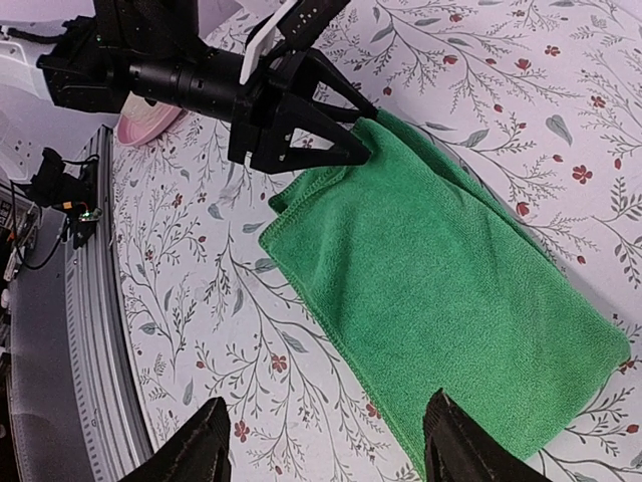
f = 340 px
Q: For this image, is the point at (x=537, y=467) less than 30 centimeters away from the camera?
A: Yes
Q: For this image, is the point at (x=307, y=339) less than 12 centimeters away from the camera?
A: No
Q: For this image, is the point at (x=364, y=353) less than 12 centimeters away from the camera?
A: No
